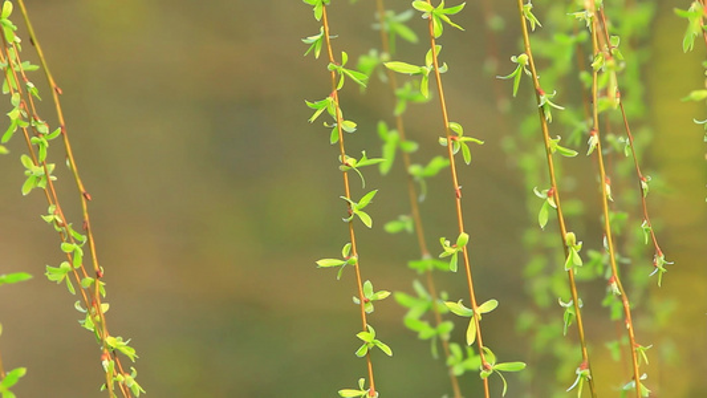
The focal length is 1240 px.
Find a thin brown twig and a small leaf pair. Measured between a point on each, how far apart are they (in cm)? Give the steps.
Thin brown twig: at (632, 142), depth ≈ 54.2 cm
Small leaf pair: at (419, 69), depth ≈ 52.9 cm
Offset across the image ≈ 9.8 cm
Depth offset = 54.2 − 52.9 = 1.3 cm
Total distance = √(offset across the image² + depth offset²) = √(9.8² + 1.3²) = 9.9 cm
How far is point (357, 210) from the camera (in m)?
0.538
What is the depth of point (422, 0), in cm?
54.0
